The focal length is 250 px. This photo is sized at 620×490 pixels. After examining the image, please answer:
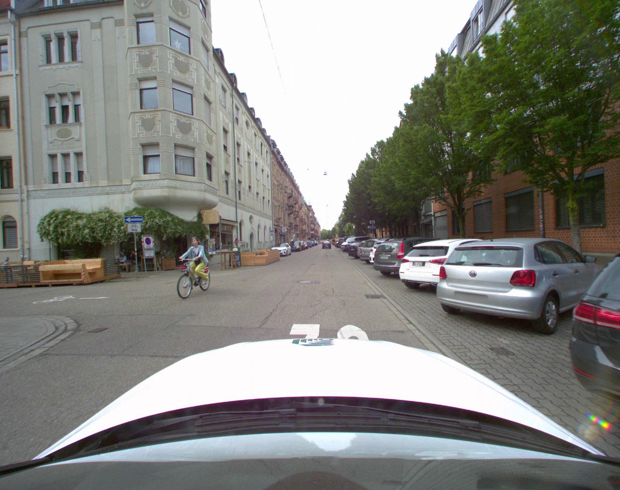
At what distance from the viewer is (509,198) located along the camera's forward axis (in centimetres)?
1652

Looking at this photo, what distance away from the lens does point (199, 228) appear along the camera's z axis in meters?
15.8

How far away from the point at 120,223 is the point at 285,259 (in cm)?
1199

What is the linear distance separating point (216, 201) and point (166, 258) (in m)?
4.94

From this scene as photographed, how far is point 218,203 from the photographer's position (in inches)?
756

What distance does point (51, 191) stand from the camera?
1551 cm

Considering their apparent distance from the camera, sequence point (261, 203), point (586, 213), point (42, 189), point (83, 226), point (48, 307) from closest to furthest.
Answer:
1. point (48, 307)
2. point (586, 213)
3. point (83, 226)
4. point (42, 189)
5. point (261, 203)

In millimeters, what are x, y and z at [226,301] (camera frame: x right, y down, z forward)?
(-2153, 1445, 6575)

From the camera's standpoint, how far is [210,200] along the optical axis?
1638cm

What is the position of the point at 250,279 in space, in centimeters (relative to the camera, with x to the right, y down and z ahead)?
(-241, 138, 1026)

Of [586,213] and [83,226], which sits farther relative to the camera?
[83,226]

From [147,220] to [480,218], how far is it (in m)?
22.9

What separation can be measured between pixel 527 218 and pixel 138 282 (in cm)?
2104

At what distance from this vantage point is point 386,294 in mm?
7246

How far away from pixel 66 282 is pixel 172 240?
509 centimetres

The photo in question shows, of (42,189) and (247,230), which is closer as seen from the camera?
(42,189)

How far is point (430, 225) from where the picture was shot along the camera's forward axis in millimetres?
30131

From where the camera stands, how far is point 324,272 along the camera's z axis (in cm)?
1227

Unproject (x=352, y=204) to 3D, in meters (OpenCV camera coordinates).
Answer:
(5.91, -5.57, 35.21)

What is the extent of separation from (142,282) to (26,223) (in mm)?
11525

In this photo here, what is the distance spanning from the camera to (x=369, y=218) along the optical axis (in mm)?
37084

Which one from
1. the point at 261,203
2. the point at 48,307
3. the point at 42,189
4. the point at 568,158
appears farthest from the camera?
the point at 261,203

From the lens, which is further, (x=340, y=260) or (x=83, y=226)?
(x=340, y=260)
